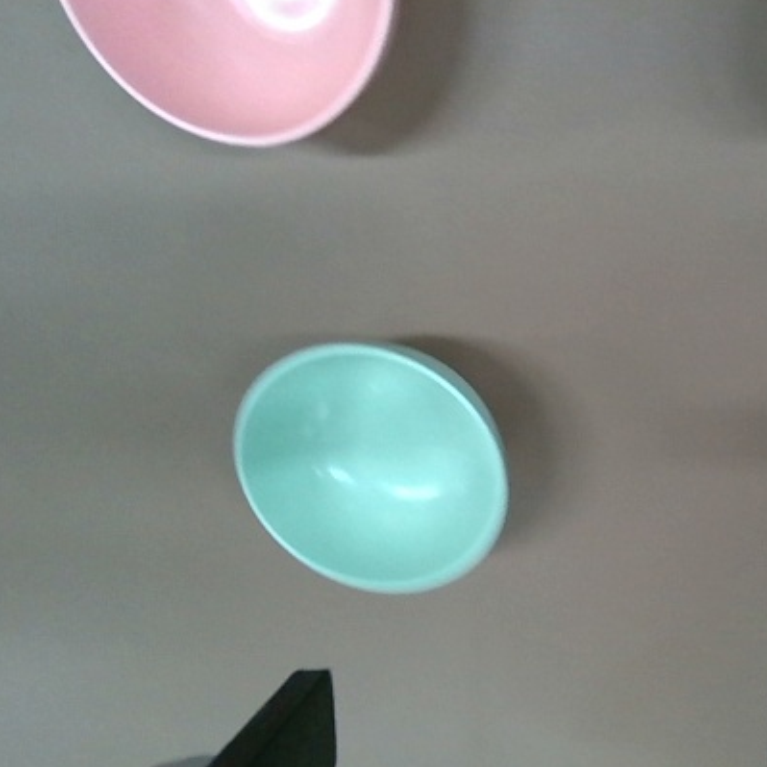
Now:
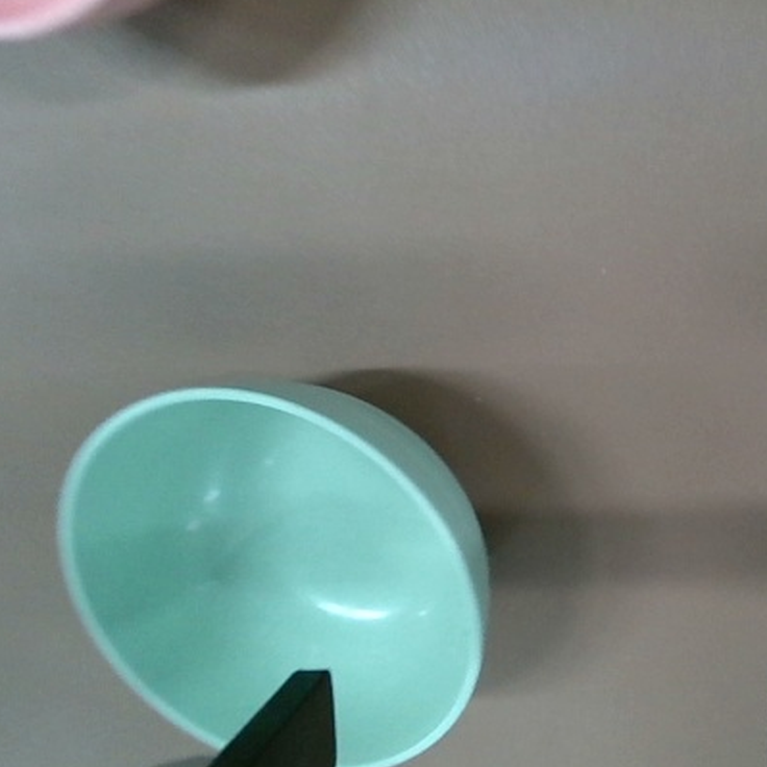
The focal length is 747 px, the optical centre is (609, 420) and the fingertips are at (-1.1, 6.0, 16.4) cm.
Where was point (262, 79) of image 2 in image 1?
[369, 152]
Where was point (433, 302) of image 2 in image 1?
[474, 295]
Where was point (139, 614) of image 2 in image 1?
[270, 474]
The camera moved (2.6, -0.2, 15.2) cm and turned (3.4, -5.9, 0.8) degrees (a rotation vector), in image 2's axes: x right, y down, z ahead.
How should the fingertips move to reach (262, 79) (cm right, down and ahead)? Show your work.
Match in image 1: (369, 152)
Lens distortion: small
With the camera's turn undone = (369, 152) rotated by (-3.4, 5.9, -0.8) degrees = (452, 210)
Shift in x = 452 − 262 = 190 px
Pixels from centre = 452 − 609 = -157 px
Depth = (focal length × move right − pixels from centre × move ahead) / shift = (747 × 2.6 − (-157) × 15.2) / 190 = (1942.2 − (-2386.4)) / 190 = 4328.6 / 190 = 22.8 cm
Right of the camera = (x − centre x) × depth / focal length = (262 − 609) × 22.8 / 747 = -10.6 cm
Down from the camera = (y − centre y) × depth / focal length = (79 − 420) × 22.8 / 747 = -10.4 cm
From the fingertips = (right, down, depth) − fingertips = (-10.6, -10.4, 22.8) − (-1.1, 6.0, 16.4) = (-9.5, -16.4, 6.4) cm
Is that point where the fingertips would close? no
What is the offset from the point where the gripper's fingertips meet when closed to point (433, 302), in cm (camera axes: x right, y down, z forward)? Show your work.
Match in image 1: (474, 295)
Lens distortion: small
With the camera's turn undone = (474, 295) rotated by (-3.4, 5.9, -0.8) degrees = (552, 343)
Shift in x = 552 − 433 = 119 px
Pixels from centre = 552 − 609 = -57 px
Depth = (focal length × move right − pixels from centre × move ahead) / shift = (747 × 2.6 − (-57) × 15.2) / 119 = (1942.2 − (-866.4)) / 119 = 2808.6 / 119 = 23.6 cm
Right of the camera = (x − centre x) × depth / focal length = (433 − 609) × 23.6 / 747 = -5.6 cm
Down from the camera = (y − centre y) × depth / focal length = (302 − 420) × 23.6 / 747 = -3.7 cm
From the fingertips = (right, down, depth) − fingertips = (-5.6, -3.7, 23.6) − (-1.1, 6.0, 16.4) = (-4.5, -9.7, 7.2) cm
Is that point where the fingertips would close? no
